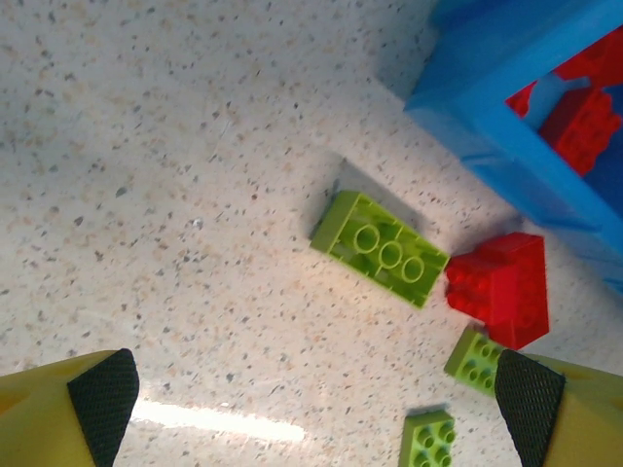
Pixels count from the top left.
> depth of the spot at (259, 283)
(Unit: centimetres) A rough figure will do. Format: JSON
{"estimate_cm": 18}
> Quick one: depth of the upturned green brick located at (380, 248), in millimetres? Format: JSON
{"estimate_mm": 176}
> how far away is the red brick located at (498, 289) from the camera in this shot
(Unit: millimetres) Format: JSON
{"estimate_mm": 199}
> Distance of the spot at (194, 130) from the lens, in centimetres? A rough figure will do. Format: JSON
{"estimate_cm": 16}
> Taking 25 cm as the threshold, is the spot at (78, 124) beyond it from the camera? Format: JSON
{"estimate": false}
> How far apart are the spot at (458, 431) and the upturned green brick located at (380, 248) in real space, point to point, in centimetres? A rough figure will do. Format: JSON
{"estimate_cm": 16}
